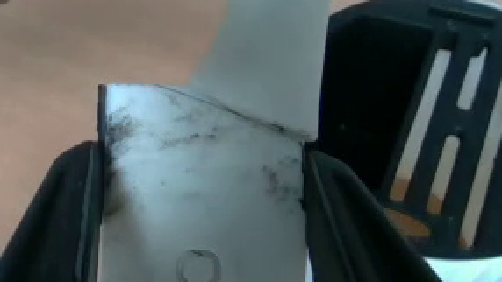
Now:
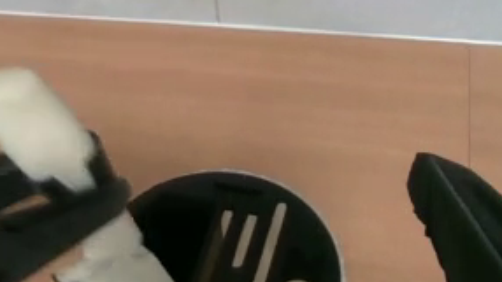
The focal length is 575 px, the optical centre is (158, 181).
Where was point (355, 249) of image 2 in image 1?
out of view
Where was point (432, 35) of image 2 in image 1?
out of view
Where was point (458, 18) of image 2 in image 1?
out of view
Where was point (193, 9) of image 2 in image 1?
out of view
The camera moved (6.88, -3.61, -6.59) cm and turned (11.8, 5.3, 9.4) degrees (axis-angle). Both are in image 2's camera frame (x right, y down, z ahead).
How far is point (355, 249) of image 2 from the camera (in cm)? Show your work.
Same point in image 1: out of view, so can't triangulate
Depth by eye ~ 55.5 cm
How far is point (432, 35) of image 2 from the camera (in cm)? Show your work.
Same point in image 1: out of view, so can't triangulate
Depth by eye ~ 70.3 cm
